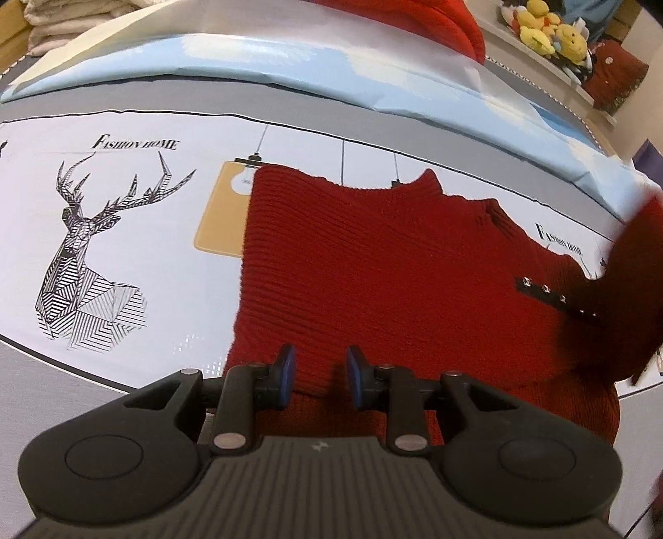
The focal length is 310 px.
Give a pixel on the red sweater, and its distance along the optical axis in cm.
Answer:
[394, 270], 23.0 cm

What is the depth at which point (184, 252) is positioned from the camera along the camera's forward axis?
0.790 feet

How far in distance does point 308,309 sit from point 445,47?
0.572 metres

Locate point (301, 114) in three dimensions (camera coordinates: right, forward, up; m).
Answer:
(-0.029, 0.361, 0.215)

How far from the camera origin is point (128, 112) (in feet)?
1.011

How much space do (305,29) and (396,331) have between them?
0.526 meters

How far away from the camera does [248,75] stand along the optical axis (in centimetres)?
37.0

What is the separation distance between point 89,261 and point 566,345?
1.513 ft

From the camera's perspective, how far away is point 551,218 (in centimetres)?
39.4

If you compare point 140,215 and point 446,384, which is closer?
point 446,384

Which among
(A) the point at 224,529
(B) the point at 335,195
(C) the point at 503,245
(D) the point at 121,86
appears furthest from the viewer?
(D) the point at 121,86

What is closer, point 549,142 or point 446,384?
point 446,384

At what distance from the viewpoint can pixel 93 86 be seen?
327mm

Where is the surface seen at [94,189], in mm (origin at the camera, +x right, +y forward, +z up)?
(-239, 247, 94)

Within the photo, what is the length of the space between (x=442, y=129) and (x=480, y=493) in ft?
1.632

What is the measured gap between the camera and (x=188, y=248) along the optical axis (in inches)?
9.59

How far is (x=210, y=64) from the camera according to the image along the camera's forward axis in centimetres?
35.8

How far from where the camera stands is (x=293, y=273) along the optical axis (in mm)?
201
